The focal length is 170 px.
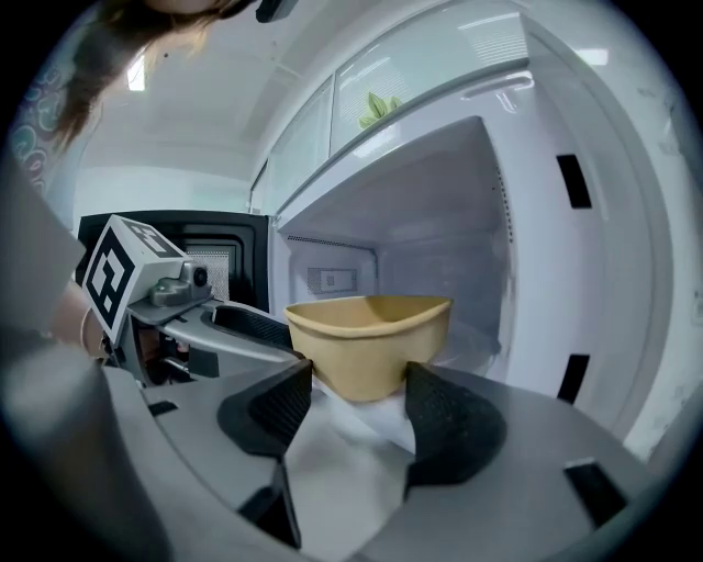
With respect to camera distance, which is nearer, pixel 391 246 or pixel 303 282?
pixel 303 282

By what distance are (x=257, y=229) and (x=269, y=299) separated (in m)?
0.114

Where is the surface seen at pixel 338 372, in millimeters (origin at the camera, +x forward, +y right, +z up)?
(88, -8, -52)

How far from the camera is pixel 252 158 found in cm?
207.3

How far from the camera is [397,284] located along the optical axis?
397 mm

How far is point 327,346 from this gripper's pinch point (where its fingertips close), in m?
0.028

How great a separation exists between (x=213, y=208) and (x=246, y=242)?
2494 mm

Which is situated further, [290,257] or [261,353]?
[290,257]

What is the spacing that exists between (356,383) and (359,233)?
0.264m

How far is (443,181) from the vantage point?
120 mm

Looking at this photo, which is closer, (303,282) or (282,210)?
(282,210)

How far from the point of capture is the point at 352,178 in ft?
0.400

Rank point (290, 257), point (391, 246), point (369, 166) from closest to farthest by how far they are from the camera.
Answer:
point (369, 166) < point (290, 257) < point (391, 246)

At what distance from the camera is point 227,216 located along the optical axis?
8.38 inches

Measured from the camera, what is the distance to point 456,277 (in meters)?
0.298

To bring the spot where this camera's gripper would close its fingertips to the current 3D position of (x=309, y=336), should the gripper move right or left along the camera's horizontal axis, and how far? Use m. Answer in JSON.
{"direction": "left", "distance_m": 0.019}

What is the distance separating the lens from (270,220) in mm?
251

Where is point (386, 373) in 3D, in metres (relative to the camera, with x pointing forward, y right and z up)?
(0.088, 0.019, -0.054)

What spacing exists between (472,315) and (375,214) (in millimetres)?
256

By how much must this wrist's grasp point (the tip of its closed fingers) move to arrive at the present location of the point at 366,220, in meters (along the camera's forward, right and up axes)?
(0.127, 0.026, 0.143)

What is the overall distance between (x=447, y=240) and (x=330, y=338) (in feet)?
1.048

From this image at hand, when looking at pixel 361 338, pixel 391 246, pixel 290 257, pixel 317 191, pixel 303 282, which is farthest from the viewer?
pixel 391 246

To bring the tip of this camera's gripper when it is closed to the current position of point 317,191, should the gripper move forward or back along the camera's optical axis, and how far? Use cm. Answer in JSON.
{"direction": "forward", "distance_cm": 4.9}

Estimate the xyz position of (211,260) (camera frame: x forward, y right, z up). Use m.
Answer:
(0.212, -0.222, 0.032)

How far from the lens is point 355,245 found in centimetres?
37.4

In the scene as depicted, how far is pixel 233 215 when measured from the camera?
21.7cm

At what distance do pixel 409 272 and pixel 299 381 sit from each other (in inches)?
13.59
